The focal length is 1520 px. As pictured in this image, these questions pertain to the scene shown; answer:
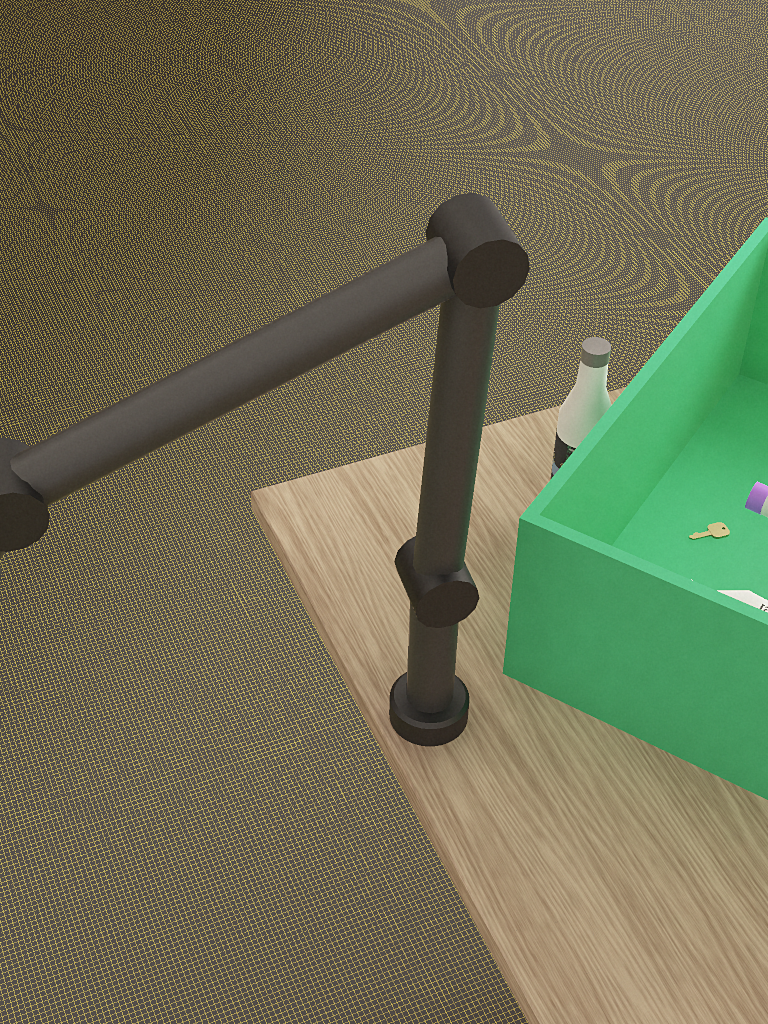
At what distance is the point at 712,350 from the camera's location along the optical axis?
1727 mm

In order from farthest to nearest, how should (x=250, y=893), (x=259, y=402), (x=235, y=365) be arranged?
1. (x=259, y=402)
2. (x=250, y=893)
3. (x=235, y=365)

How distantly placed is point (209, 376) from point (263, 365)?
0.134 ft

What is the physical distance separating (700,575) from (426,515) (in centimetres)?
47.2

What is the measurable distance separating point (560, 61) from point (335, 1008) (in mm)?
2942

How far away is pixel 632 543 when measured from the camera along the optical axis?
5.495 ft

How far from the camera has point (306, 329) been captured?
1.111 m

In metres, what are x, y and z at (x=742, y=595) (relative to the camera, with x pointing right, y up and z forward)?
(0.349, -0.081, 1.474)

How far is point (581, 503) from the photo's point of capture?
150.0 cm

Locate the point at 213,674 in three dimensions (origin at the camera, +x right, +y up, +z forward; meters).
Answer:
(-0.297, -0.283, 2.636)

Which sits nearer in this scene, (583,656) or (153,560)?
(583,656)

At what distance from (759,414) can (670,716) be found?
541 mm

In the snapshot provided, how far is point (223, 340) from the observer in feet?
10.904

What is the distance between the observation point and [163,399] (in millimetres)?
1120

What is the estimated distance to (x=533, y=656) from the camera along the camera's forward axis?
4.910 ft

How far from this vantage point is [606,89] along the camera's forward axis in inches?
164.05

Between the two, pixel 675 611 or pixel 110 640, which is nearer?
pixel 675 611
